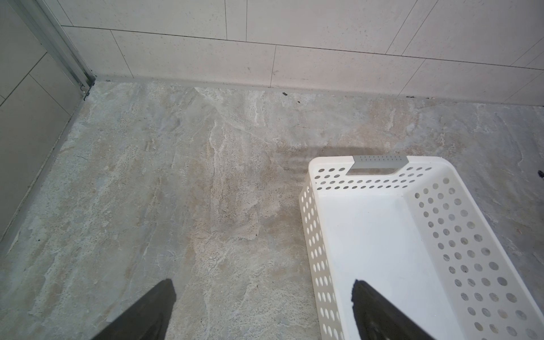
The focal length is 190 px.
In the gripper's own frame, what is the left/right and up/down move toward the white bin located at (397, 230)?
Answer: Go 8 in right and 5 in down.
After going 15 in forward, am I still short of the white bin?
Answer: No
